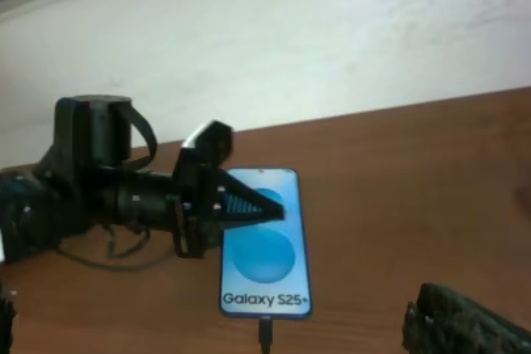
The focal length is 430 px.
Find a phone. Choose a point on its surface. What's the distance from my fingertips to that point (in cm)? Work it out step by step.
Where the fingertips would meet: pixel (211, 299), depth ≈ 9.5 cm
Phone: pixel (264, 283), depth ≈ 36.0 cm
Forward = object depth − fingertip depth = 36.0 − 9.5 = 26.5 cm
Right of the fingertips ≈ 4.4 cm
Down from the fingertips ≈ 8.4 cm
Total distance = √(forward² + right² + down²) = √(26.5² + 4.4² + 8.4²) = 28.1 cm
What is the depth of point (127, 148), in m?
0.411
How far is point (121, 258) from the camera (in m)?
0.732
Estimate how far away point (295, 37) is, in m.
0.708
